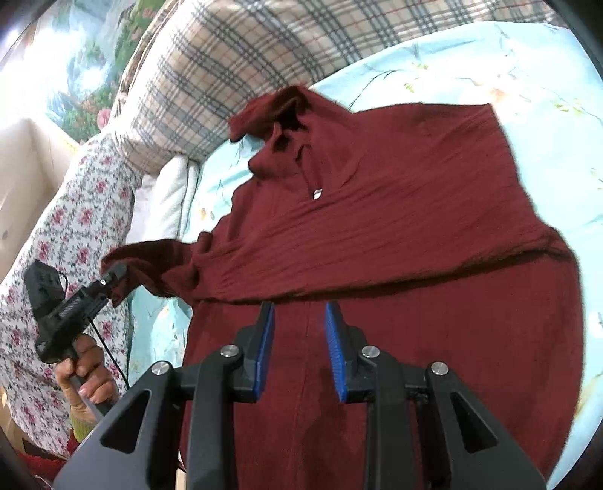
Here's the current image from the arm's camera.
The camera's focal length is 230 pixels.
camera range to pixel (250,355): 7.5 cm
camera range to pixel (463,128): 17.2 cm
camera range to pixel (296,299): 23.8 cm
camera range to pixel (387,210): 21.1 cm
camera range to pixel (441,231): 16.4 cm
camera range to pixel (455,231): 15.4 cm
